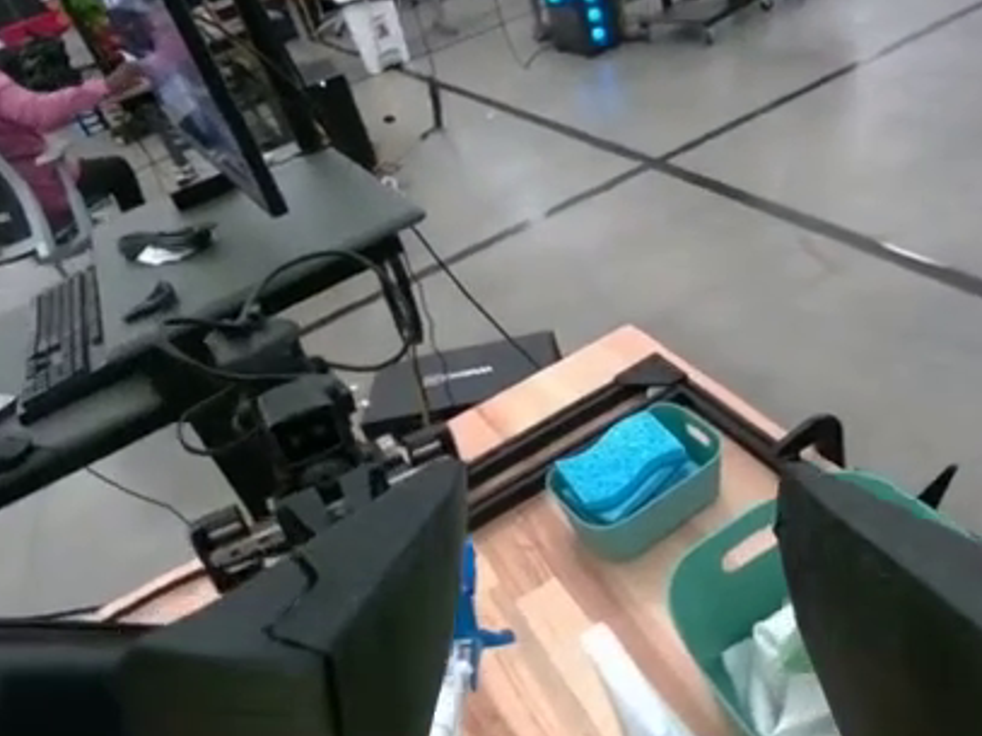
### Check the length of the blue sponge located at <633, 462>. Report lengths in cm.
It measures roughly 11.0 cm.

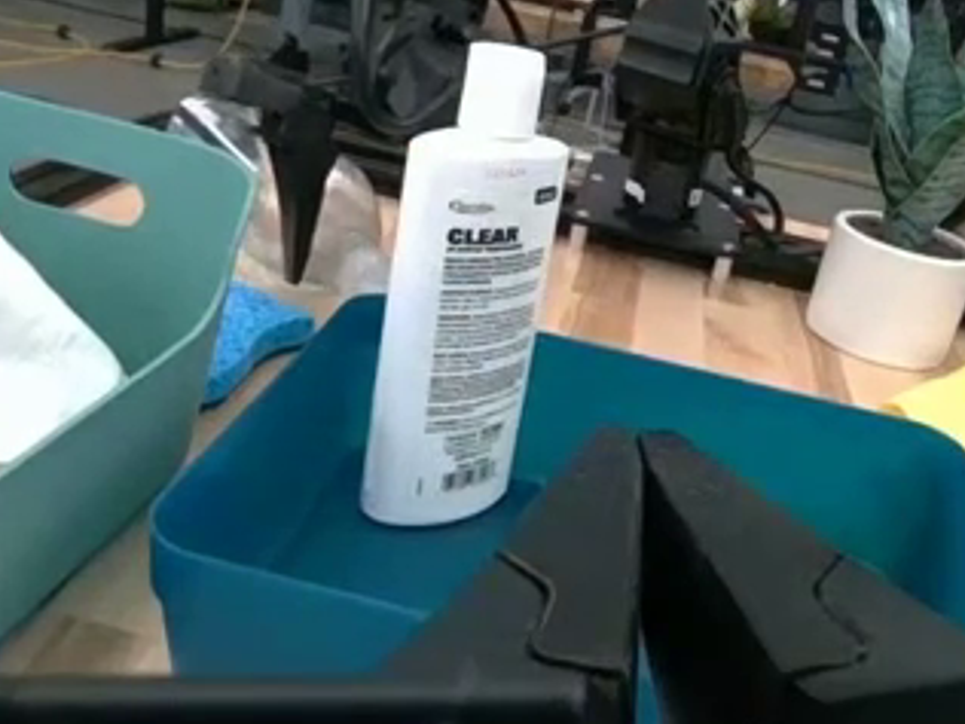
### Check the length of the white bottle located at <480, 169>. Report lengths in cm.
It measures roughly 18.0 cm.

